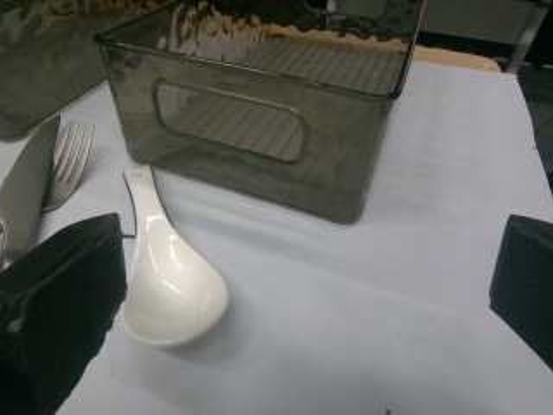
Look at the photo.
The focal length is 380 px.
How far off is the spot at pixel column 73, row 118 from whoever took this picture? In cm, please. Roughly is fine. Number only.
28

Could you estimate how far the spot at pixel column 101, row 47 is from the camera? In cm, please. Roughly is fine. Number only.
19

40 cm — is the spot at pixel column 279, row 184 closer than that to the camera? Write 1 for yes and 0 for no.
1

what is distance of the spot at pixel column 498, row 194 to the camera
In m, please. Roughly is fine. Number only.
0.23

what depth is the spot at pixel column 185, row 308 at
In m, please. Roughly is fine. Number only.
0.15

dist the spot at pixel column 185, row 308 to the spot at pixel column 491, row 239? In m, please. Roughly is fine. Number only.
0.16

